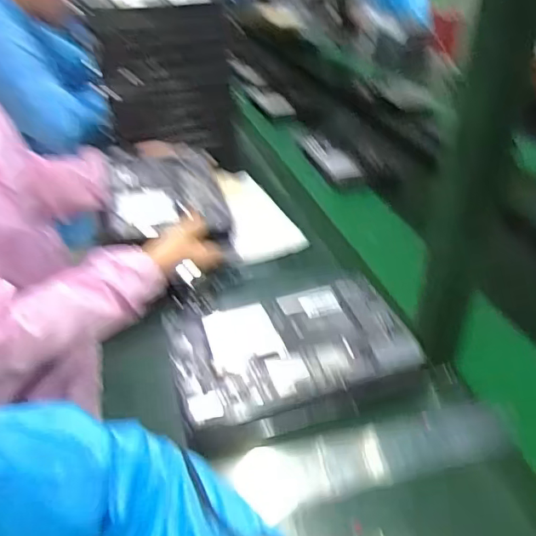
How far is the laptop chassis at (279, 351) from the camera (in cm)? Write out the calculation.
Opposite edges: (178, 387), (409, 328)
Real size ≈ 27.1 cm
Size in pixels = √((409 - 178)² + (387 - 328)²) = 238 px
Focal length ≈ 500 px
Distance from the camera = focal length × real size / size in pixels = 500 × 27.1 / 238 = 56.9 cm
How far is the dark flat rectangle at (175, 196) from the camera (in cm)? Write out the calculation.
Opposite edges: (104, 217), (232, 217)
Real size ≈ 20.8 cm
Size in pixels = 232 - 104 = 128 px
Distance from the camera = focal length × real size / size in pixels = 500 × 20.8 / 128 = 81.2 cm
